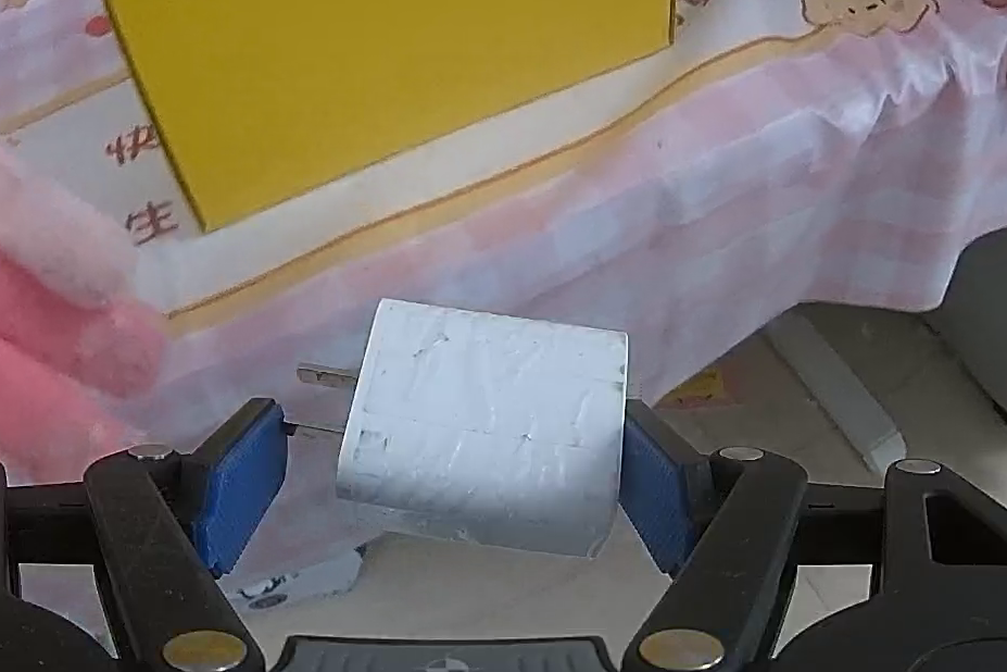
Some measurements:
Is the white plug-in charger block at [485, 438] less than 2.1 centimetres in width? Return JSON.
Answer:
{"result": false}
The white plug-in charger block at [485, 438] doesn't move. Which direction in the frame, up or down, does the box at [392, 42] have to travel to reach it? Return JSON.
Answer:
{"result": "down"}
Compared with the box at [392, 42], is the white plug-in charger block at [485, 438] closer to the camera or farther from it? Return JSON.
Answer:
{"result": "closer"}
